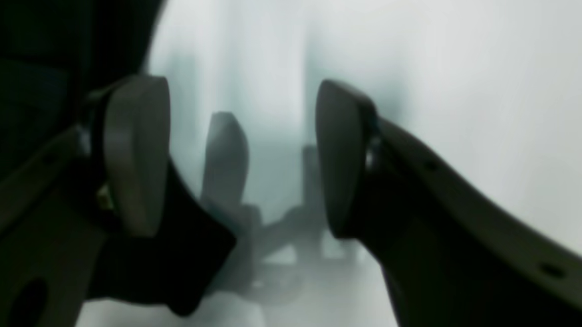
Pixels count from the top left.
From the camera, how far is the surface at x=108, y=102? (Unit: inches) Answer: 3.3 in
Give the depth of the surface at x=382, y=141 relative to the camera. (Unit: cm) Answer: 8.8 cm
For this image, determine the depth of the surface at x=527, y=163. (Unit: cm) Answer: 17.4 cm
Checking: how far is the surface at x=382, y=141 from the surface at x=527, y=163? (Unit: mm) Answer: 118 mm
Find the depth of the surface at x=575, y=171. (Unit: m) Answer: 0.175 m
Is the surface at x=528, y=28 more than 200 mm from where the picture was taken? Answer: No
